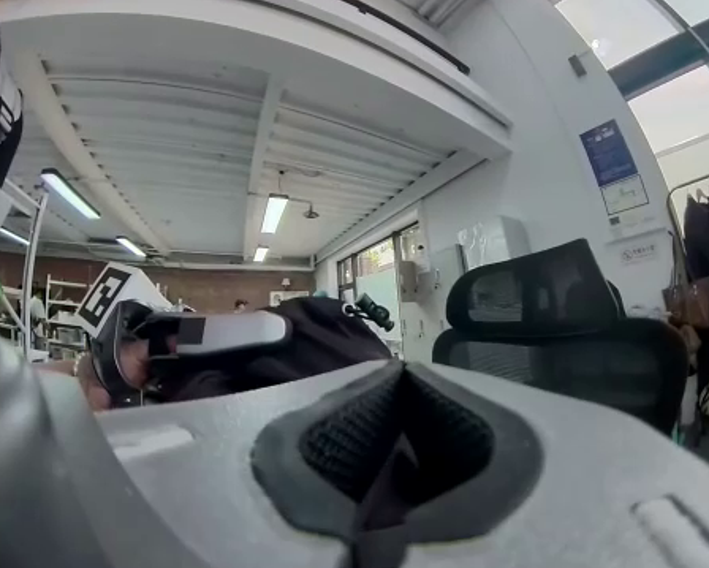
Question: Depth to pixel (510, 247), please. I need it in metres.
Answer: approximately 1.482 m

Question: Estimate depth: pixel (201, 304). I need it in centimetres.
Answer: approximately 507.7 cm

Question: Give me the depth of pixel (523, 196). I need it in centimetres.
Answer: approximately 163.8 cm

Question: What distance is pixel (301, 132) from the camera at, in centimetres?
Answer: approximately 190.5 cm

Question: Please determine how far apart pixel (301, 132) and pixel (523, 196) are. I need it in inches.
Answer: approximately 81.5 in

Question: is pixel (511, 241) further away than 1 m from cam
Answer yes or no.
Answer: yes

